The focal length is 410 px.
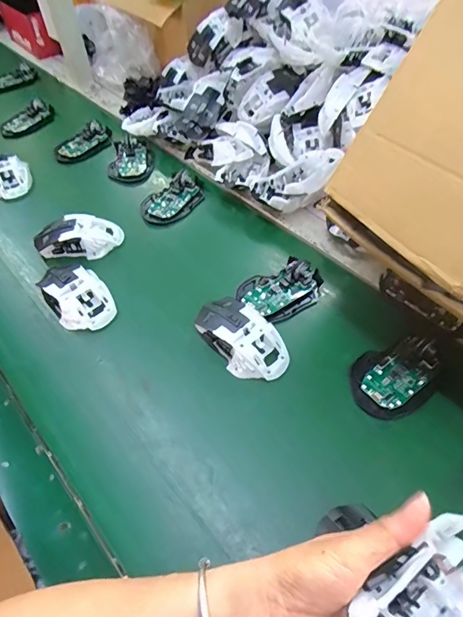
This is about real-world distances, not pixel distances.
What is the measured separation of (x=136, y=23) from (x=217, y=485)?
802mm

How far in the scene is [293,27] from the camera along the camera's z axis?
624mm

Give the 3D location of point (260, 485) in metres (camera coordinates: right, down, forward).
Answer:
(0.027, 0.164, 0.383)

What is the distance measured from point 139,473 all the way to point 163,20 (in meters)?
0.732

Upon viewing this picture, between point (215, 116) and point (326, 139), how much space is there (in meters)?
0.196

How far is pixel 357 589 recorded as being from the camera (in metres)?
0.237

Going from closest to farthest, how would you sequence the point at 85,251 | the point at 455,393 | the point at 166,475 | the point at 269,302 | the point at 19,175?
the point at 166,475 → the point at 455,393 → the point at 269,302 → the point at 85,251 → the point at 19,175

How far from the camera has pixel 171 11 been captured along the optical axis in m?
0.714

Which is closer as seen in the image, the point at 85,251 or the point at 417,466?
the point at 417,466

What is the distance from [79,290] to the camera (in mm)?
491

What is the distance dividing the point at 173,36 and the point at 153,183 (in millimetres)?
313

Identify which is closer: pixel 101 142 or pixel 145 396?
pixel 145 396

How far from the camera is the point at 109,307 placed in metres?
0.499

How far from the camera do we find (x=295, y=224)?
0.596 meters

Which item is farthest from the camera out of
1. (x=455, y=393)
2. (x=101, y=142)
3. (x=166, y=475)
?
(x=101, y=142)

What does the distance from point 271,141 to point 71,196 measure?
32.8cm

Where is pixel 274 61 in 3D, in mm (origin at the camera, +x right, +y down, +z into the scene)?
(68, -389, 651)

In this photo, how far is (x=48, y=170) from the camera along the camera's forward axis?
0.691 meters

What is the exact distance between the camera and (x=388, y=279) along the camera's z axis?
1.676ft

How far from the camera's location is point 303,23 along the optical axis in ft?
2.009

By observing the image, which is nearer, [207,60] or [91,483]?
[91,483]

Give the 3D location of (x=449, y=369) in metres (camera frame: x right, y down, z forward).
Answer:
(0.227, 0.064, 0.431)

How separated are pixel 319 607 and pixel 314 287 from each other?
34.3cm
